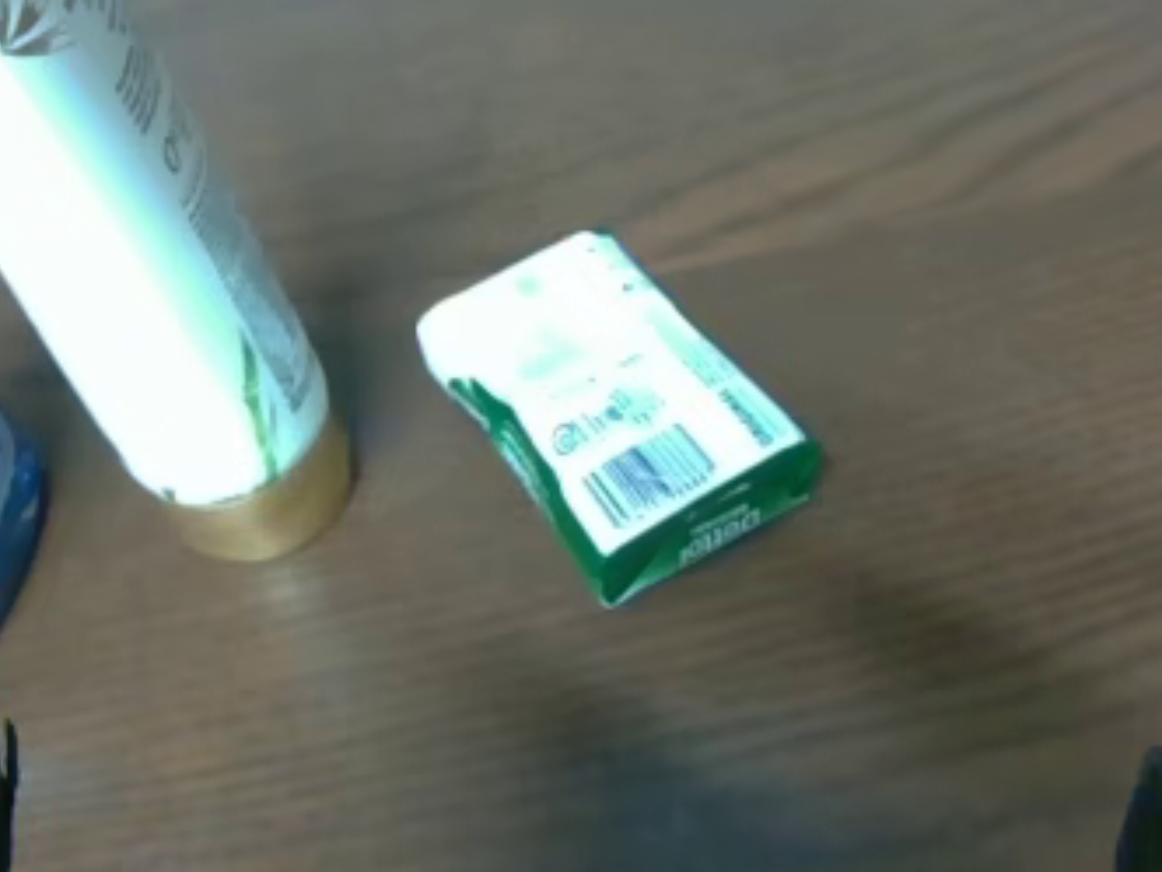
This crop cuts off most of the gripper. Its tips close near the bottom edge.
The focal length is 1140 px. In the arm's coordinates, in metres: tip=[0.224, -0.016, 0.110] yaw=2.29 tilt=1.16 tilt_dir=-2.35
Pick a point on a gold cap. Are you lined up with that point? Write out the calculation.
Gold cap: at (257, 527)
Going straight down, the gripper lands: below the image
Offset right in the image ~ -0.087 m
Offset up in the image ~ 0.116 m
Image right, in the arm's axes = (cos(yaw), sin(yaw)) = (cos(2.29), sin(2.29)) = (-0.659, 0.752)
Image up, in the arm's axes = (-sin(yaw), cos(yaw)) = (-0.752, -0.659)
Move = offset right * image right + offset up * image up = -0.087 * (-0.659, 0.752) + 0.116 * (-0.752, -0.659) = (-0.030, -0.142) m
New position = tip + move = (0.224, -0.016) + (-0.030, -0.142) = (0.194, -0.158) m
Distance to move = sqrt((-0.030)**2 + (-0.142)**2) = 0.145 m
Lined up (within 0.02 m)? 0.145 >= 0.02, so no
